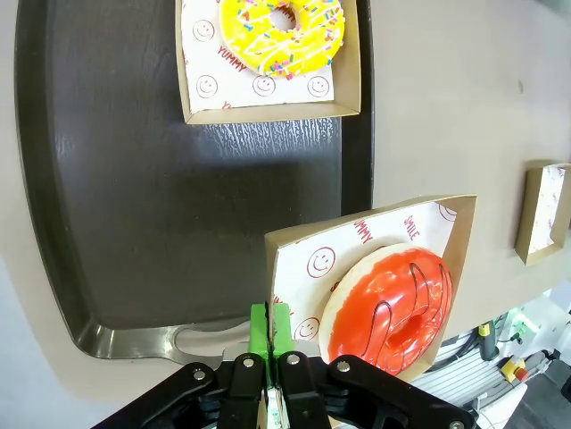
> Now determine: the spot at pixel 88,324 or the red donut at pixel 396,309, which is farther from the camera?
the spot at pixel 88,324
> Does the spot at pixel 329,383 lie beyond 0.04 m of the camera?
yes
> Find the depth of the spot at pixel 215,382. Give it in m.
around 0.091 m
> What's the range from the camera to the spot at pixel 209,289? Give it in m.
around 0.290 m
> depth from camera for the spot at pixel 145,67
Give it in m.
around 0.219 m
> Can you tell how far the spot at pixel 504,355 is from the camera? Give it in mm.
around 708 mm
